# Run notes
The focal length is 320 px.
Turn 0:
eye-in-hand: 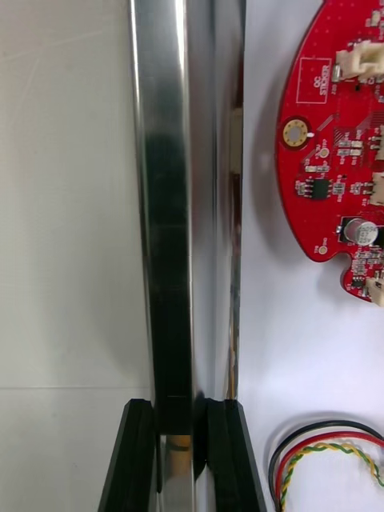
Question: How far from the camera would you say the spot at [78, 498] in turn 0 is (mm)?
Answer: 138

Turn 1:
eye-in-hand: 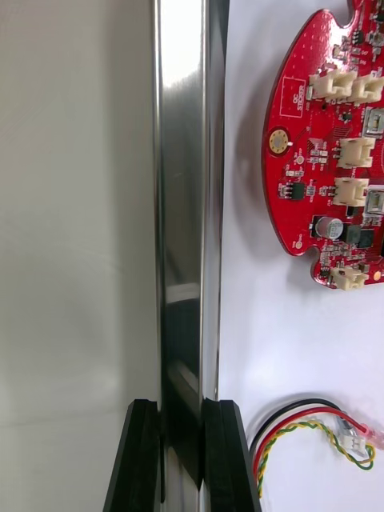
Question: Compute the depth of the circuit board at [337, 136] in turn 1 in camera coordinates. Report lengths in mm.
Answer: 117

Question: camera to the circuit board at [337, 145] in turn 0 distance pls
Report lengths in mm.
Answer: 75

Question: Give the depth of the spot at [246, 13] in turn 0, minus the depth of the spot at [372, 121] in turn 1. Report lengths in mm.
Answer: -41

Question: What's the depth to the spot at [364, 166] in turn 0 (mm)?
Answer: 77

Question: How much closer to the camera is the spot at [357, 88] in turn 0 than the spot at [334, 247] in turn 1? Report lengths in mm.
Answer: 61

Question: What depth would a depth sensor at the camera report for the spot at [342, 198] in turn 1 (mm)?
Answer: 123

